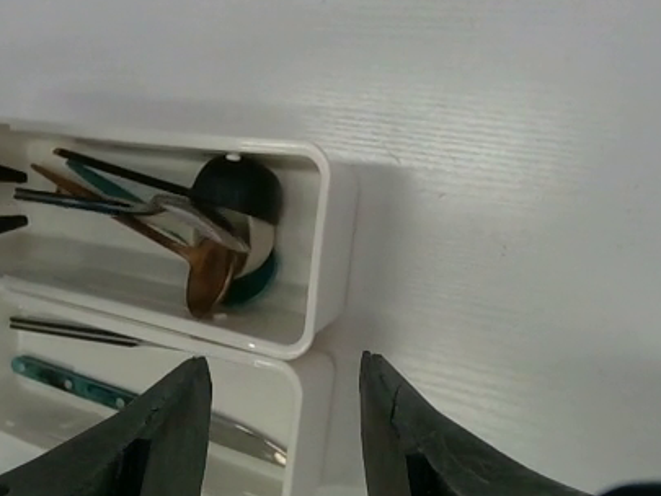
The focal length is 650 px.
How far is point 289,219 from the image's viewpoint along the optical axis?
349 mm

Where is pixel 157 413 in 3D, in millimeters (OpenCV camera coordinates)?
(-28, 27, 103)

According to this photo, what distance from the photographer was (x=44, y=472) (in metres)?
0.08

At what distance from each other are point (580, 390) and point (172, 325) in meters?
0.20

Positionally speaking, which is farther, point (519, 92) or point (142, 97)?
point (142, 97)

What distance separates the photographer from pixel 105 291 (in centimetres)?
35.3

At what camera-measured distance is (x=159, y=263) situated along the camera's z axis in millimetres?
391

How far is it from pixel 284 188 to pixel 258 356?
0.320 feet

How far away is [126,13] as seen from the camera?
0.40m

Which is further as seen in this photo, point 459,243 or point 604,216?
point 459,243

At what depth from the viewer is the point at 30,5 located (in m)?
0.43

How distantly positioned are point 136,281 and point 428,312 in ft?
0.59

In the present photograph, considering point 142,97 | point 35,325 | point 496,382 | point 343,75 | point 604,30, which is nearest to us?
point 604,30

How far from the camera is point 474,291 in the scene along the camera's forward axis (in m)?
0.32

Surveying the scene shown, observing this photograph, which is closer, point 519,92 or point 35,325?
point 519,92

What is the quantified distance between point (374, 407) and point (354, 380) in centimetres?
23.6

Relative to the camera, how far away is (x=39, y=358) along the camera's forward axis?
0.44 metres

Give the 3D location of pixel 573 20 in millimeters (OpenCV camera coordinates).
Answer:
(107, -100, 294)

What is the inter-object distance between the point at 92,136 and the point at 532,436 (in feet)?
0.88

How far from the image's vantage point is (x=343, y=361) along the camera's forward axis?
346mm

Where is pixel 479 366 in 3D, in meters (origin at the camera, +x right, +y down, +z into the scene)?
(0.073, 0.058, 0.316)

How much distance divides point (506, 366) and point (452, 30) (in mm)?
163

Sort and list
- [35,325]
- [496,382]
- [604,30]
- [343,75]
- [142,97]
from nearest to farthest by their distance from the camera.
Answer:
[604,30], [496,382], [343,75], [142,97], [35,325]
